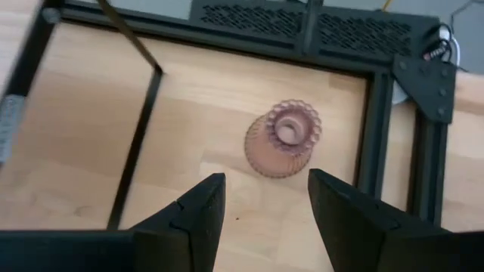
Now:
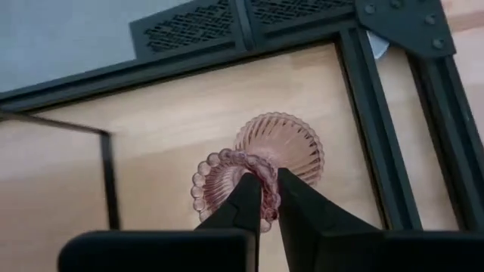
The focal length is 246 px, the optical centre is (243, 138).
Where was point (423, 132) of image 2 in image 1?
[404, 172]
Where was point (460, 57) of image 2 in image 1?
[453, 130]
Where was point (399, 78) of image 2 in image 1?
[404, 126]
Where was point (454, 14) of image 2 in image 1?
[459, 97]
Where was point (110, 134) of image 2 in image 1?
[162, 73]
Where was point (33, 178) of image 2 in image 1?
[84, 81]
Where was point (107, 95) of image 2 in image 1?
[173, 42]
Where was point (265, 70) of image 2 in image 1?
[306, 77]
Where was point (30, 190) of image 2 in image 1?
[78, 89]
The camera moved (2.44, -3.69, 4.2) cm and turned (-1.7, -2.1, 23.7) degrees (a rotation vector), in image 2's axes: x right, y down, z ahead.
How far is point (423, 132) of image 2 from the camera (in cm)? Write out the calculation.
In image 1: (404, 172)
Lens distortion: small
With the camera's turn undone = (404, 172) rotated by (1.7, 2.1, -23.7) degrees = (416, 94)
Disparity in y = 94 - 132 = -38 px
Pixels from centre = 94 - 138 = -44 px
Depth = (focal length × move down - pixels from centre × move ahead) / disparity = (246 × (-3.69) - (-44) × 4.2) / (-38) = (-907.74 - (-184.8)) / (-38) = -722.94 / (-38) = 19.0 cm
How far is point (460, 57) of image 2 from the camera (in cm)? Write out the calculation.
In image 1: (453, 130)
Lens distortion: small
With the camera's turn undone = (453, 130) rotated by (1.7, 2.1, -23.7) degrees = (447, 34)
Disparity in y = 34 - 57 = -23 px
Pixels from centre = 34 - 138 = -104 px
Depth = (focal length × move down - pixels from centre × move ahead) / disparity = (246 × (-3.69) - (-104) × 4.2) / (-23) = (-907.74 - (-436.8)) / (-23) = -470.94 / (-23) = 20.5 cm
